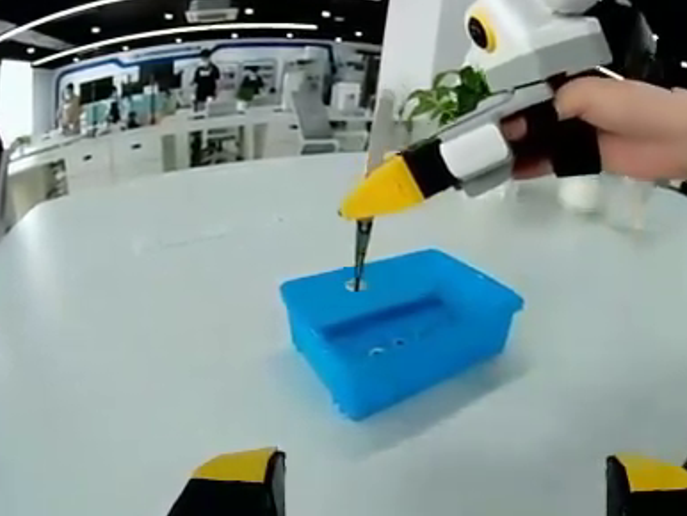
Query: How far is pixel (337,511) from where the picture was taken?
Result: 17.8 centimeters
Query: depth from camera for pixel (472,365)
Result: 28.4 centimeters
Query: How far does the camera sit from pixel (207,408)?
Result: 25.2 centimeters
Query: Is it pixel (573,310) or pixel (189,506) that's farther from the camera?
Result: pixel (573,310)
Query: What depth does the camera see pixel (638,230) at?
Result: 61.9 centimeters
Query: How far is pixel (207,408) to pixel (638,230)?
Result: 83.1 centimeters
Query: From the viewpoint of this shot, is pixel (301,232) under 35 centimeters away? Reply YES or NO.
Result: NO
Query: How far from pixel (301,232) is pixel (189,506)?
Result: 49.7 centimeters
